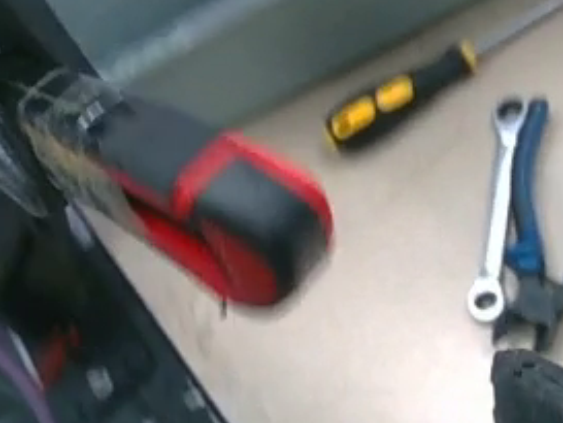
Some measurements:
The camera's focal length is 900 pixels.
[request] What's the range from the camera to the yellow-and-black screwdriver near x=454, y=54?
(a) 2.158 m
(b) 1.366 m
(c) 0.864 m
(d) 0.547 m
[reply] d
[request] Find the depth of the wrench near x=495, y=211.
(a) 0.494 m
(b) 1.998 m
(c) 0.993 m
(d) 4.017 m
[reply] a
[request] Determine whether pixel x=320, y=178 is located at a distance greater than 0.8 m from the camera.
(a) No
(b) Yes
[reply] a
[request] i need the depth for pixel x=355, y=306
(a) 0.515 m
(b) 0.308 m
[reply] a
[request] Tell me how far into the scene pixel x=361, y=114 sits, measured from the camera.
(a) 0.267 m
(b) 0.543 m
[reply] b
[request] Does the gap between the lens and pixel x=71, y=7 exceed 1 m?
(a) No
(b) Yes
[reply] a
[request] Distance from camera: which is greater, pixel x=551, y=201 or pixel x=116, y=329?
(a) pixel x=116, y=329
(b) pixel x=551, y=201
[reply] a
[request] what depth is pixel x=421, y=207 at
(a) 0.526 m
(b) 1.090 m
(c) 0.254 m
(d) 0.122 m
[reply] a
